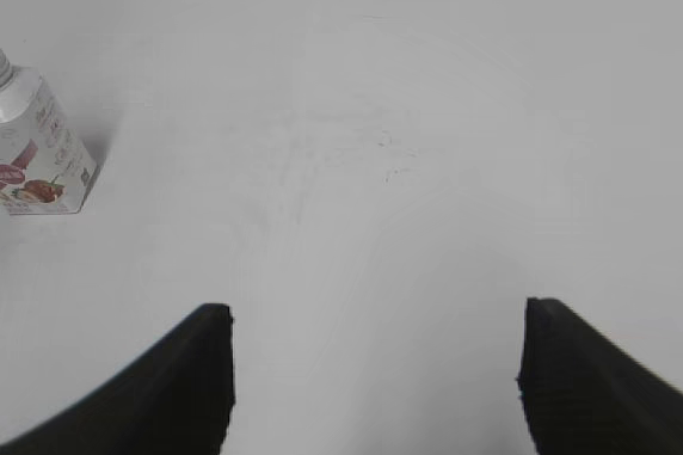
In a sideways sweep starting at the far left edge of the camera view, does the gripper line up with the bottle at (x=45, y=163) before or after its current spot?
Before.

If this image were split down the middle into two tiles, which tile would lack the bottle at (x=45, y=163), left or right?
Right.

